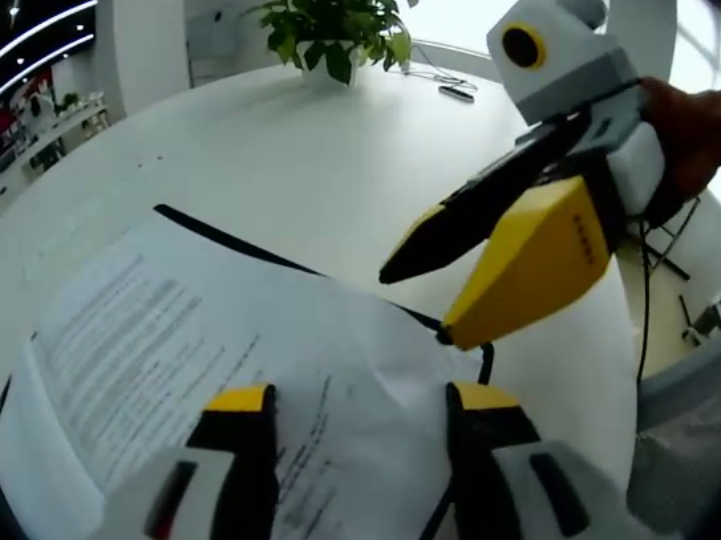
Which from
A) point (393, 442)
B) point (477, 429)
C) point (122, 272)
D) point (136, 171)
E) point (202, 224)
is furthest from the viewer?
point (136, 171)

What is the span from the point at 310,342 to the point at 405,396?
0.06 m

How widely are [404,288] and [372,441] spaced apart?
0.10 meters

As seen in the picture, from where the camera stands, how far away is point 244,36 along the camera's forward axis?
1.83 meters

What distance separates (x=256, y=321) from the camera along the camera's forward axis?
146mm

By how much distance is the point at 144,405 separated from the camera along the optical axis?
10.2 centimetres

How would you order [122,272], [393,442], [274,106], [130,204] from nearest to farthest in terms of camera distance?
1. [393,442]
2. [122,272]
3. [130,204]
4. [274,106]

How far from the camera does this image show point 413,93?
1.943 ft

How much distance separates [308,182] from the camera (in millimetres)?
260

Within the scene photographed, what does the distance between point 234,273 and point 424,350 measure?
0.12m

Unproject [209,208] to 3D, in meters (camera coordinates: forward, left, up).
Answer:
(0.227, 0.140, 0.055)

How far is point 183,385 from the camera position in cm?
11.5

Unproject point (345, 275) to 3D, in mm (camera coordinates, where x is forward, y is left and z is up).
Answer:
(184, 10, -3)

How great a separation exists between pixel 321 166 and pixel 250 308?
0.19m

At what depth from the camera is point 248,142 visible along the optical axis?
32.9cm

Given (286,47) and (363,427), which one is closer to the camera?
(363,427)

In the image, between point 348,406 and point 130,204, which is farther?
point 130,204

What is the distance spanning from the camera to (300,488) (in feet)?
0.29

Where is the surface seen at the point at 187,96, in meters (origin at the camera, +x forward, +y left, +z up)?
(0.629, 0.548, 0.541)

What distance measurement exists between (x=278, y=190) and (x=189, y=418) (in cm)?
20.8

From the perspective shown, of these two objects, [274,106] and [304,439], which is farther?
[274,106]

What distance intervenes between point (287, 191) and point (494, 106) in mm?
707

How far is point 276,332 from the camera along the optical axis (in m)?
0.14
